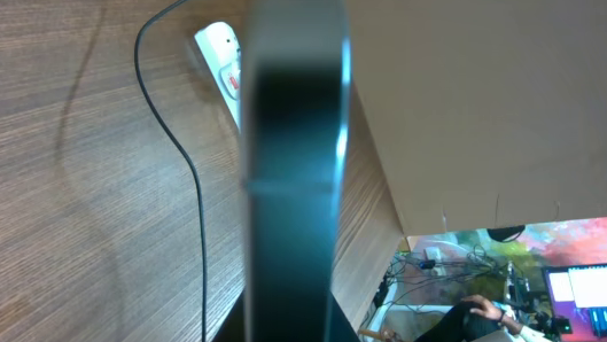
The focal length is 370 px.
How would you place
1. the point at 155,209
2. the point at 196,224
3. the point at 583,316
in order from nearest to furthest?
the point at 155,209 < the point at 196,224 < the point at 583,316

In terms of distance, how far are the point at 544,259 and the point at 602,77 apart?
194.9 cm

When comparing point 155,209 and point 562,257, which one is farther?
point 562,257

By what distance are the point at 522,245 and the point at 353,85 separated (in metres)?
1.956

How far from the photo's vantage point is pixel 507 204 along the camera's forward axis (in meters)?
0.848

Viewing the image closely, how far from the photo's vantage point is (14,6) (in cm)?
32.4

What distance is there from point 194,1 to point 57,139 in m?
0.281

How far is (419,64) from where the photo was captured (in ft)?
2.655

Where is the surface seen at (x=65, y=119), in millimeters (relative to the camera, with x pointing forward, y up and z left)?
(345, 49, 229)

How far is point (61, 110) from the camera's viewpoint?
343 mm

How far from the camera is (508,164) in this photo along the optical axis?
81.2cm

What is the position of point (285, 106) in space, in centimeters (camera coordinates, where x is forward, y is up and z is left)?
(4.5, 0.8, 0.2)

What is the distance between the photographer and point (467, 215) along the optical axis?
0.899 m

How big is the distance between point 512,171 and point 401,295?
2.040 meters

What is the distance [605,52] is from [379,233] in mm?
537

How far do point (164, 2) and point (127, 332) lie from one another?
1.285ft

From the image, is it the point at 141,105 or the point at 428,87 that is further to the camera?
the point at 428,87

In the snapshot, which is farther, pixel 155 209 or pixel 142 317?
pixel 155 209

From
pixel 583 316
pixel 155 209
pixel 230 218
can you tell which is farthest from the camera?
pixel 583 316

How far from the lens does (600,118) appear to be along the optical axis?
712mm

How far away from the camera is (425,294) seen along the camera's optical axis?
2582 millimetres

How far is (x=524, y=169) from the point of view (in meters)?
0.804

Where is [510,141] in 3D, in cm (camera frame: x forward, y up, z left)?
(79.4, 6.1, -43.0)
